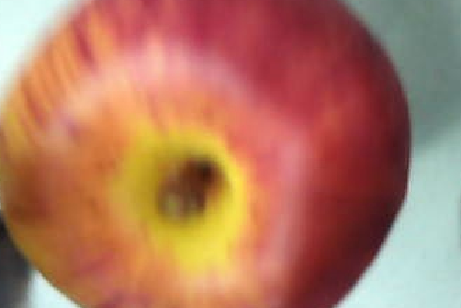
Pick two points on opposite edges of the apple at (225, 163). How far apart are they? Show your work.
True size ≈ 6.1 cm
Edge pixels: (49, 34), (365, 266)
Apparent size = √((365 − 49)² + (266 − 34)²) = 392 px
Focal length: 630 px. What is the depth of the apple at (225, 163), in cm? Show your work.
Distance = focal length × true size ÷ apparent size = 630 × 6.1 ÷ 392 = 9.8 cm
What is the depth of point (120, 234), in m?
0.096
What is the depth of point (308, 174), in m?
0.091
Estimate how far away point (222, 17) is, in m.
0.089
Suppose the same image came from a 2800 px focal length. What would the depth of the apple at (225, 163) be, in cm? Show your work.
Distance = focal length × true size ÷ apparent size = 2800 × 6.1 ÷ 392 = 43.6 cm
